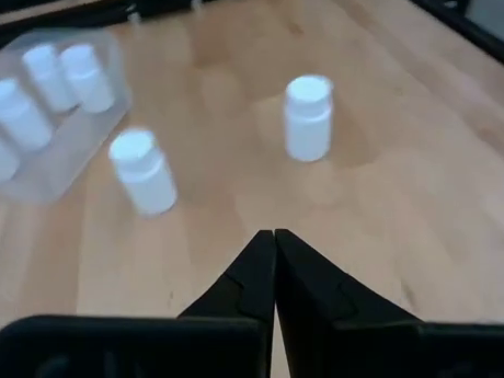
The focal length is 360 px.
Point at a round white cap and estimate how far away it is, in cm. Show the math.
Pixel: (309, 89)
Endpoints: (286, 95), (331, 95)
Size in pixels = 331 - 286 = 45 px
Actual size ≈ 3.7 cm
Distance = focal length * actual size / size in pixels = 360 * 3.7 / 45 = 29.6 cm
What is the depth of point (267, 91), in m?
0.417
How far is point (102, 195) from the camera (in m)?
0.346
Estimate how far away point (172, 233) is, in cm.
30.5
